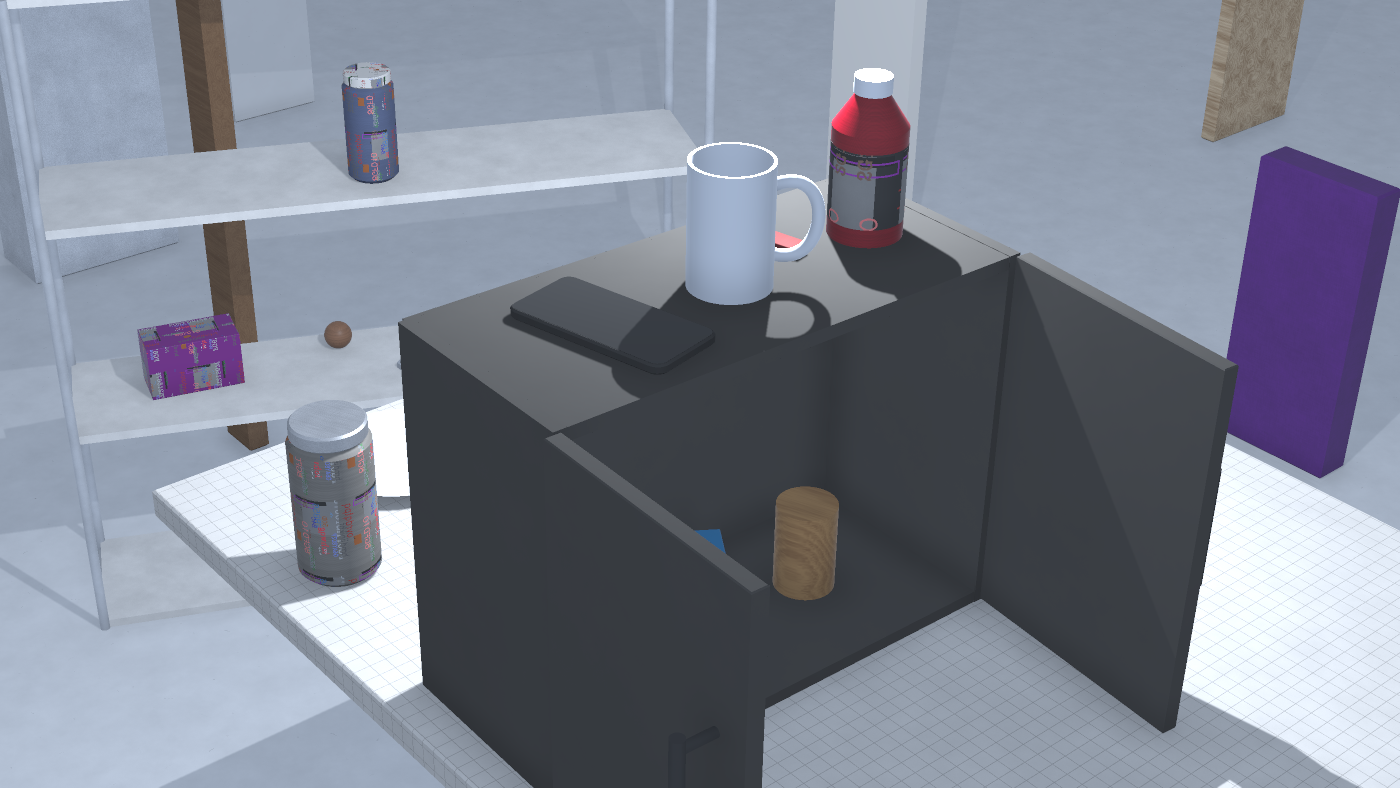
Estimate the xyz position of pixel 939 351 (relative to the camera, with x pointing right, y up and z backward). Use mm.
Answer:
(196, 35, -1621)

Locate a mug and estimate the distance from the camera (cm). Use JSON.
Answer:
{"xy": [739, 222], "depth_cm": 141.3}

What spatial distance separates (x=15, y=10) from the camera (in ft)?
8.37

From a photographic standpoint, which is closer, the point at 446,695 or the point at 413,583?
the point at 446,695

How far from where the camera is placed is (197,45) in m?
2.88

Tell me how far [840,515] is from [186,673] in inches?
50.57

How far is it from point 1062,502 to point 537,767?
18.06 inches

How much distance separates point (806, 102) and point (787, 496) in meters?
3.01

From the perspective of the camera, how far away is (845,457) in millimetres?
1766

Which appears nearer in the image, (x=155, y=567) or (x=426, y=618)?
(x=426, y=618)

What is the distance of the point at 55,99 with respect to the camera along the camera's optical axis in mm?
3587

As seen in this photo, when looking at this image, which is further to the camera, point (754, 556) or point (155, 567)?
point (155, 567)

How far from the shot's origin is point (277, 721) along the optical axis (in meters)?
2.63

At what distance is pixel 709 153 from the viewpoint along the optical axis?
144.8cm

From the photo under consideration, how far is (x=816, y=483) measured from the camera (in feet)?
5.89

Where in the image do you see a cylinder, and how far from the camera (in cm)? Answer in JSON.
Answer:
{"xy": [805, 543], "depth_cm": 163.7}

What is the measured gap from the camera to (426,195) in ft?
8.59

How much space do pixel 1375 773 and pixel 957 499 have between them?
391mm

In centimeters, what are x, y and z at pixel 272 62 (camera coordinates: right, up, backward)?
(-95.0, 73.7, -440.3)
